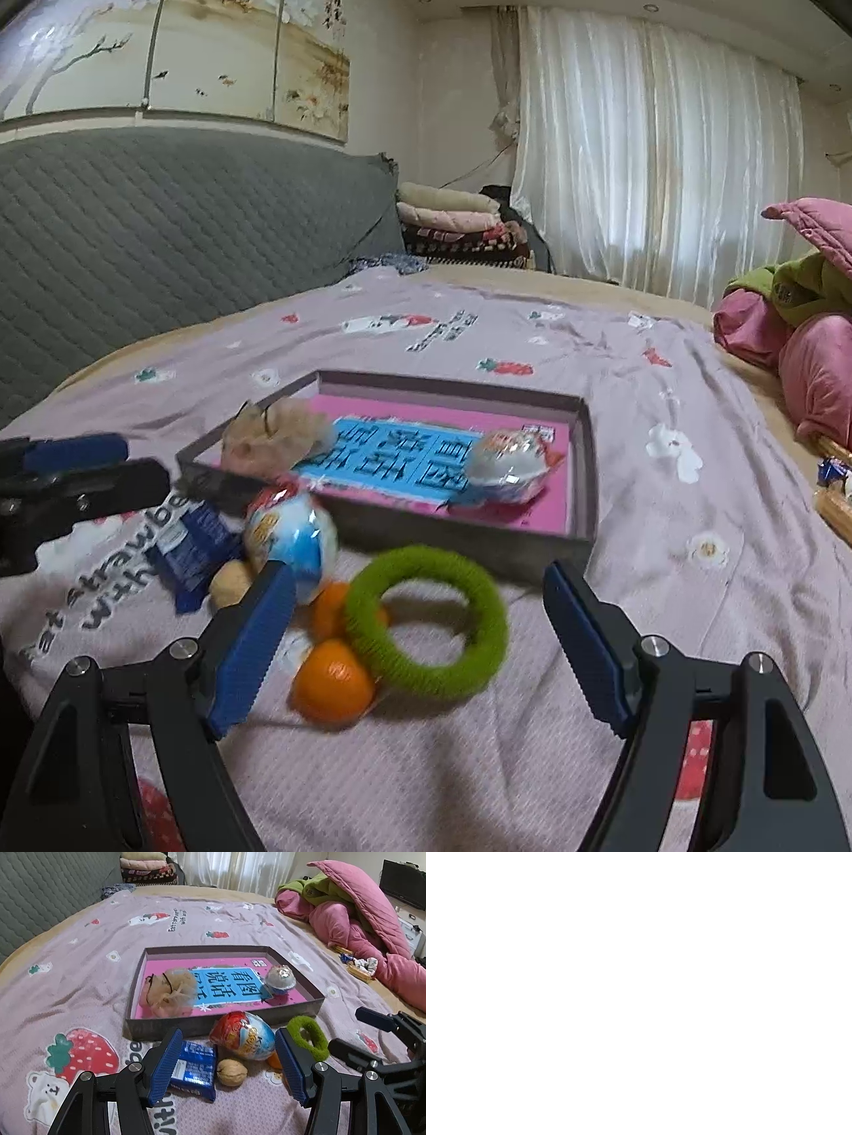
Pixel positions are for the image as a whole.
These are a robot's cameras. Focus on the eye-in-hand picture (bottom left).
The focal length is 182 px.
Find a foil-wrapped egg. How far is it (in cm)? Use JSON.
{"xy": [243, 1039], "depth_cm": 18.4}
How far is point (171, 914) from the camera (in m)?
0.651
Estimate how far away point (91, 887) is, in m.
0.806
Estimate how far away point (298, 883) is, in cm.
102.3
